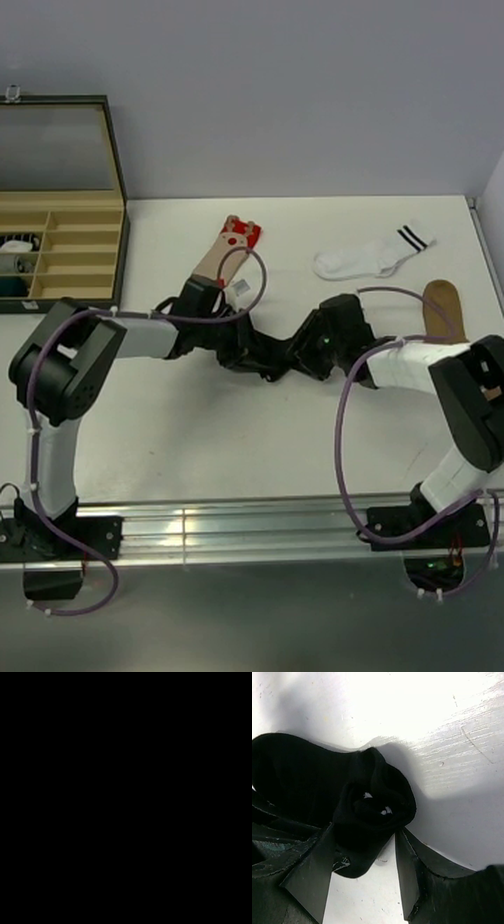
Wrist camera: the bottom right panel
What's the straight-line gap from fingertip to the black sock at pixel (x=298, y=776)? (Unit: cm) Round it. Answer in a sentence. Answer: Distance is 8 cm.
